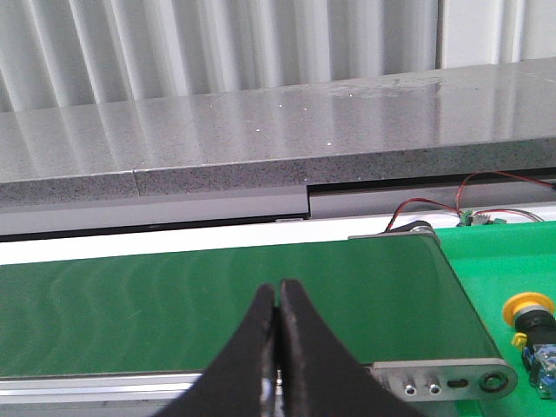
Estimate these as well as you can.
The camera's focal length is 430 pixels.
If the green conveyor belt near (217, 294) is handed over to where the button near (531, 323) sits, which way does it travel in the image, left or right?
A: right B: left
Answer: A
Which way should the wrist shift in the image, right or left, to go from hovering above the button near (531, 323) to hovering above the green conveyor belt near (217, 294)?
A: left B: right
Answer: A
